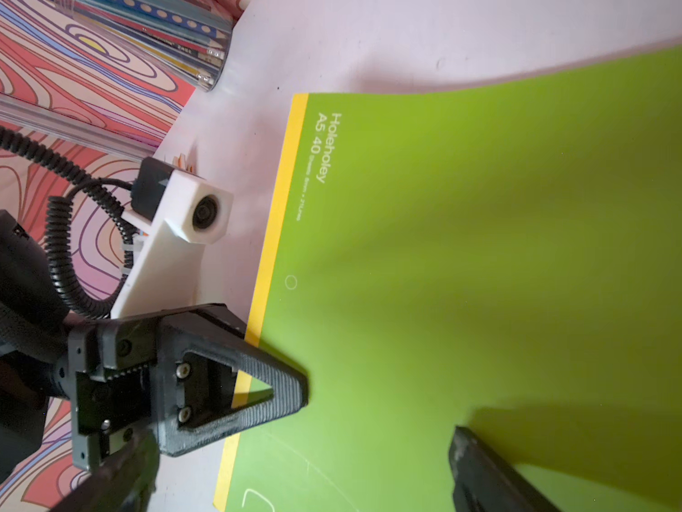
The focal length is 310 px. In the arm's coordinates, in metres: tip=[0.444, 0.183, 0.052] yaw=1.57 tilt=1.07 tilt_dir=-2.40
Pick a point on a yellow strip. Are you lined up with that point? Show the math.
Yellow strip: pixel (300, 101)
Where the gripper would land, going straight down: (391, 428)
Error right in the picture: about -0.029 m
Error up in the picture: about 0.147 m
Picture right, in the arm's axes = (cos(yaw), sin(yaw)) = (cos(1.57), sin(1.57)) = (0.001, 1.000)
Picture up, in the arm's axes = (-sin(yaw), cos(yaw)) = (-1.000, 0.001)
Move = error right * picture right + error up * picture up = -0.029 * (0.001, 1.000) + 0.147 * (-1.000, 0.001) = (-0.147, -0.029) m
Target = tip + move = (0.444, 0.183) + (-0.147, -0.029) = (0.297, 0.154) m
Distance to move = sqrt((-0.147)^2 + (-0.029)^2) = 0.150 m
Lined up (within 0.02 m)? 0.150 >= 0.02, so no
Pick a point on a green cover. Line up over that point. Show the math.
Green cover: pixel (514, 280)
Where the gripper would land, going straight down: (391, 428)
Error right in the picture: about 0.050 m
Error up in the picture: about 0.047 m
Picture right, in the arm's axes = (cos(yaw), sin(yaw)) = (cos(1.57), sin(1.57)) = (0.001, 1.000)
Picture up, in the arm's axes = (-sin(yaw), cos(yaw)) = (-1.000, 0.001)
Move = error right * picture right + error up * picture up = 0.050 * (0.001, 1.000) + 0.047 * (-1.000, 0.001) = (-0.047, 0.050) m
Target = tip + move = (0.444, 0.183) + (-0.047, 0.050) = (0.397, 0.233) m
Distance to move = sqrt((-0.047)^2 + 0.050^2) = 0.069 m
Already lined up (within 0.02 m)? 0.069 >= 0.02, so no
